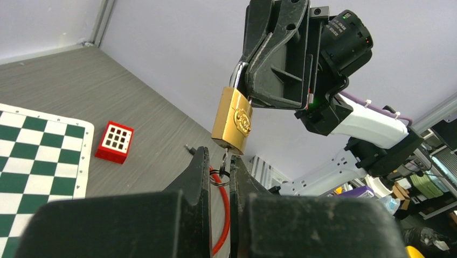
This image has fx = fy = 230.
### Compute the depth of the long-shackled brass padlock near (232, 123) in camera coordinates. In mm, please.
~130 mm

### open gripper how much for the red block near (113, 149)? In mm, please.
~64 mm

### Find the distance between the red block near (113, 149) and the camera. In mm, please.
~532 mm

